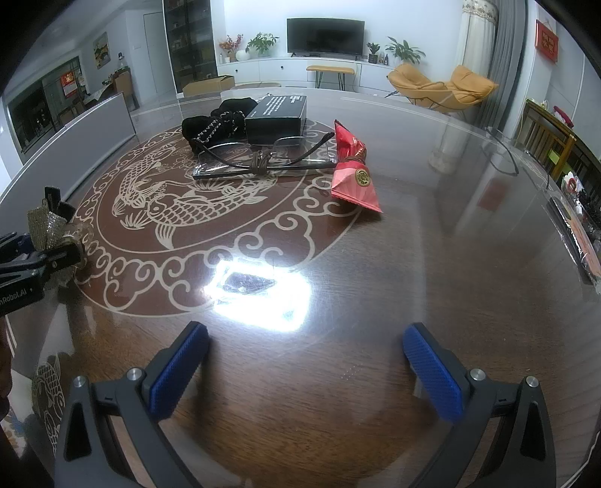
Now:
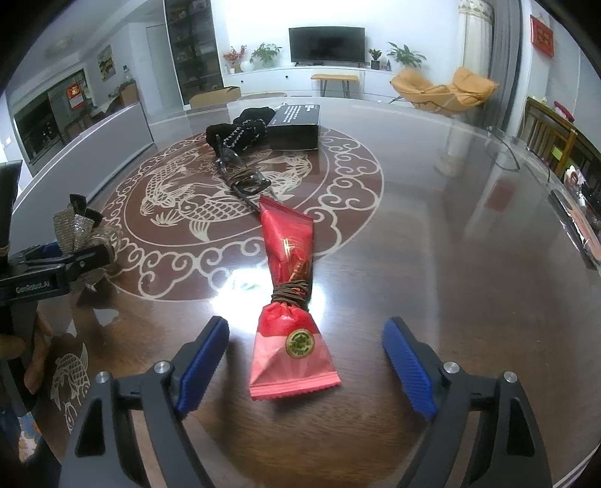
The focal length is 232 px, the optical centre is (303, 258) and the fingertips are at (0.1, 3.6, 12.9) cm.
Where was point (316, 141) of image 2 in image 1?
[298, 136]
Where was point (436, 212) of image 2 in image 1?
[427, 208]
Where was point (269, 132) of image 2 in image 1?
[248, 125]
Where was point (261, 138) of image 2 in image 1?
[239, 131]
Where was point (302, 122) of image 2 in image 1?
[284, 114]
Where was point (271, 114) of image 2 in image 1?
[252, 106]
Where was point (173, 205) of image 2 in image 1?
[143, 205]
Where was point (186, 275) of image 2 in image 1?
[147, 287]
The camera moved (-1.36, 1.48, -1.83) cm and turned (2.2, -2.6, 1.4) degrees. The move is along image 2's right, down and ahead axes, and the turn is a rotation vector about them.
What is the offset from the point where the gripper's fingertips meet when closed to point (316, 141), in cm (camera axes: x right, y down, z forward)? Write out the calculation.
In image 1: (298, 136)
Lens distortion: too large to triangulate
Estimated depth ~ 24.2 cm
Right of the camera ~ 1.4 cm
Down from the camera ~ -13.5 cm
Offset = (right, down, depth) - fingertips = (1.4, -13.5, 24.2) - (0.1, 3.6, 12.9) = (1.3, -17.1, 11.3) cm
Between the fingers? no
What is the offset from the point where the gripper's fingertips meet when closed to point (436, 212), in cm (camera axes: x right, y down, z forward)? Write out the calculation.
In image 1: (427, 208)
Lens distortion: too large to triangulate
Estimated depth ~ 17.9 cm
Right of the camera ~ 11.8 cm
Down from the camera ~ -4.1 cm
Offset = (right, down, depth) - fingertips = (11.8, -4.1, 17.9) - (0.1, 3.6, 12.9) = (11.7, -7.7, 5.0) cm
Between the fingers? no
